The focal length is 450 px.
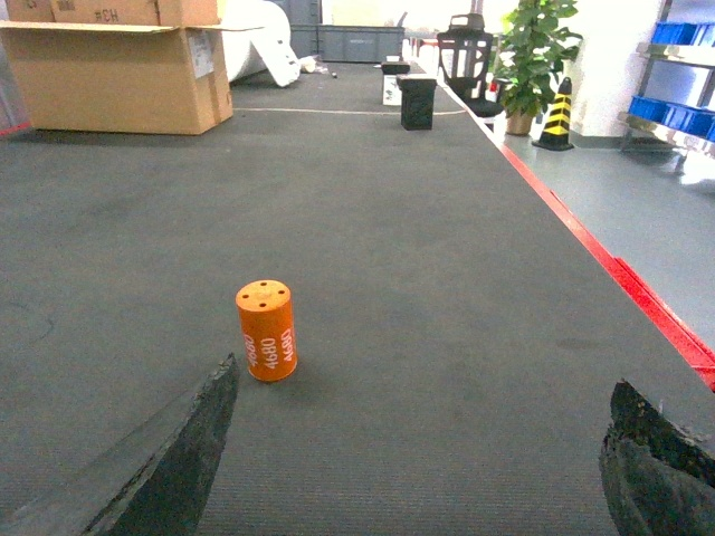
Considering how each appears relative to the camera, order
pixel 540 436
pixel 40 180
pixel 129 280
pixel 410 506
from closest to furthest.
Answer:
pixel 410 506 < pixel 540 436 < pixel 129 280 < pixel 40 180

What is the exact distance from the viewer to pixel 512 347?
0.449 meters

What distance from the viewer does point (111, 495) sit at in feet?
0.207

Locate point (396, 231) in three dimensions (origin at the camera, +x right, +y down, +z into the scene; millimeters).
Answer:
(47, -72, 683)

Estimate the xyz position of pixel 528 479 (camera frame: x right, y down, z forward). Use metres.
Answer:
(0.120, 0.147, 0.326)

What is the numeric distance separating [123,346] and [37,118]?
1.054 meters

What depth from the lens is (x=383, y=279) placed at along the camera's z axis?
0.559 m

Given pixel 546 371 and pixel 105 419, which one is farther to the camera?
pixel 546 371

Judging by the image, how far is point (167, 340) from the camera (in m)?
0.448

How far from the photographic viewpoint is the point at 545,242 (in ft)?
2.178

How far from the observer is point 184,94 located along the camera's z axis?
3.600 ft

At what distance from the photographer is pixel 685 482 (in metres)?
0.073

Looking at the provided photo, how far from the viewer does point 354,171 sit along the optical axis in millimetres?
931

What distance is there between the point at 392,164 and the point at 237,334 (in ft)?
2.091

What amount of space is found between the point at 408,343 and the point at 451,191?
1.546ft

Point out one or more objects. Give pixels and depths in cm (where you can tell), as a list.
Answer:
- potted plant (534, 55)
- orange cap (267, 332): 36.9 cm

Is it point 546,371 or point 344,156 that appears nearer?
point 546,371

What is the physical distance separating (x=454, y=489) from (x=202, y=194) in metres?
0.672
